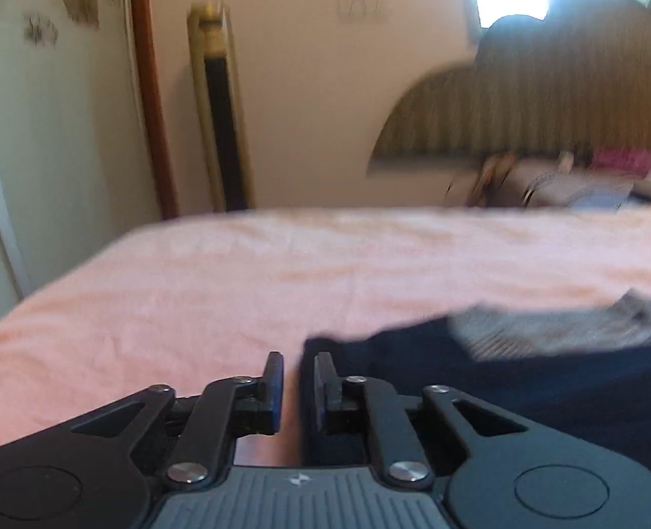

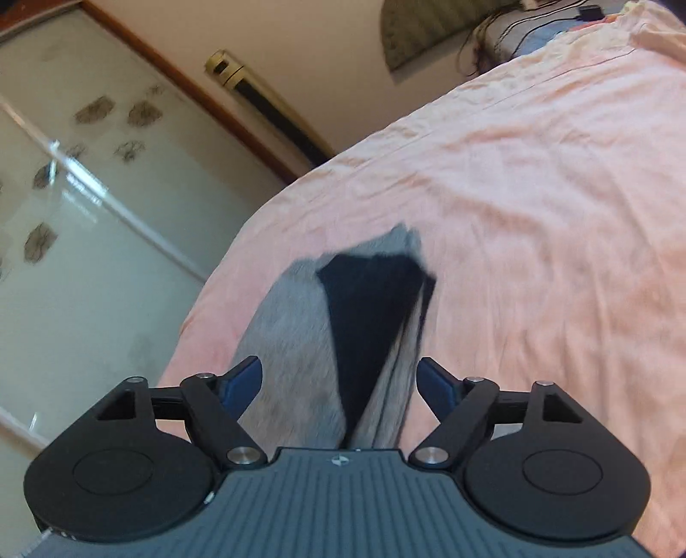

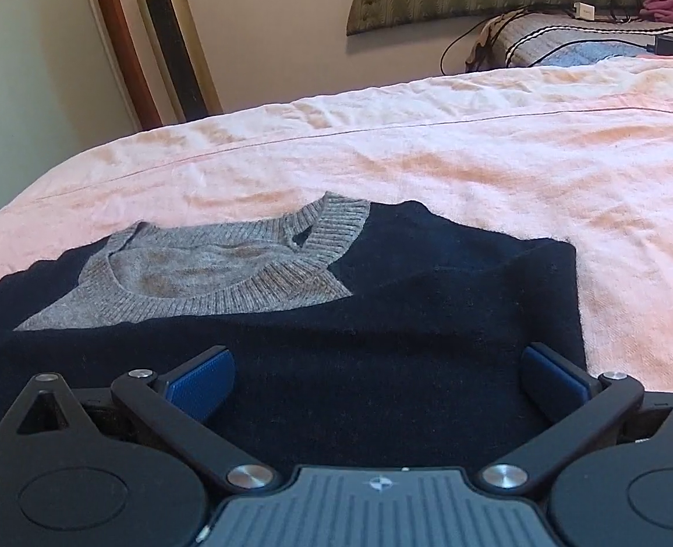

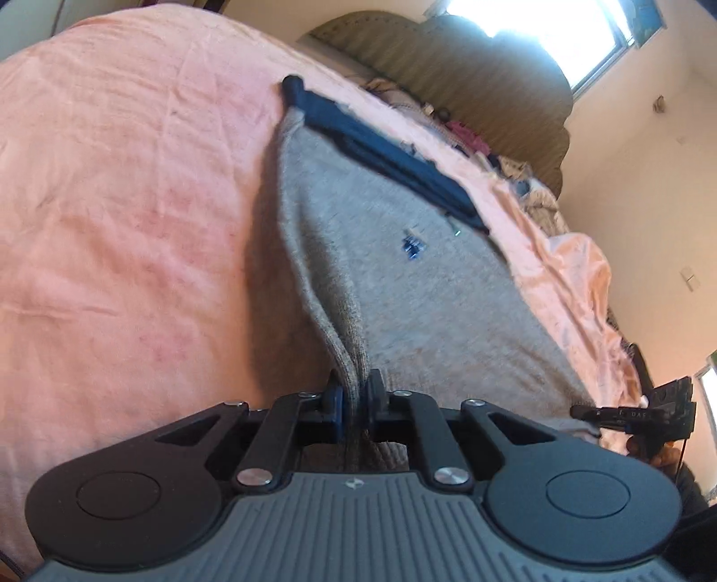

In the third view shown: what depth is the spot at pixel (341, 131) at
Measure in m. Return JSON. {"estimate_m": 0.353}
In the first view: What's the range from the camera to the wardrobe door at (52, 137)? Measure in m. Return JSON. {"estimate_m": 0.691}
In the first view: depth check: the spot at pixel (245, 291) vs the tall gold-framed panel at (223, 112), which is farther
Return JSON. {"estimate": "tall gold-framed panel at (223, 112)"}
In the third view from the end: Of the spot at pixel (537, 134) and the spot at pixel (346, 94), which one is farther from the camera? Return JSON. {"estimate": "spot at pixel (346, 94)"}
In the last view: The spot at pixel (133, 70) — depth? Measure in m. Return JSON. {"estimate_m": 0.235}
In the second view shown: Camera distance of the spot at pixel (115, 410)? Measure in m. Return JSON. {"estimate_m": 0.064}
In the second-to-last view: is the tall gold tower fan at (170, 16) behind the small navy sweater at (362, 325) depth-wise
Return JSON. {"estimate": true}
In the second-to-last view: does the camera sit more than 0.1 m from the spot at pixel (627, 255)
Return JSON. {"estimate": true}
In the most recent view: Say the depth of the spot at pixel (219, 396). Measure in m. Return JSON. {"estimate_m": 0.145}
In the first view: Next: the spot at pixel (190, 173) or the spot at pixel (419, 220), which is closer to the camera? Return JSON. {"estimate": "spot at pixel (419, 220)"}
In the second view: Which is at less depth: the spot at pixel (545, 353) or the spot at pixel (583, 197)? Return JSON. {"estimate": "spot at pixel (545, 353)"}
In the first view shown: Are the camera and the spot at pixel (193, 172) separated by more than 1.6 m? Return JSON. {"estimate": false}
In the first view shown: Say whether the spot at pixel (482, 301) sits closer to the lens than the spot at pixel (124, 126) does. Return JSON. {"estimate": true}
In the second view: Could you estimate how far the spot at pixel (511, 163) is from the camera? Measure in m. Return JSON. {"estimate_m": 0.260}
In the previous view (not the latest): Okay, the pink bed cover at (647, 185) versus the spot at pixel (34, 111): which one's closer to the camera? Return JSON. {"estimate": "pink bed cover at (647, 185)"}
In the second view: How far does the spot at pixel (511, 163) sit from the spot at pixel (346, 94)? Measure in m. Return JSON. {"estimate_m": 1.142}
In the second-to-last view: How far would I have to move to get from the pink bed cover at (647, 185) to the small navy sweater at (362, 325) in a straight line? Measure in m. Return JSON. {"estimate_m": 0.171}
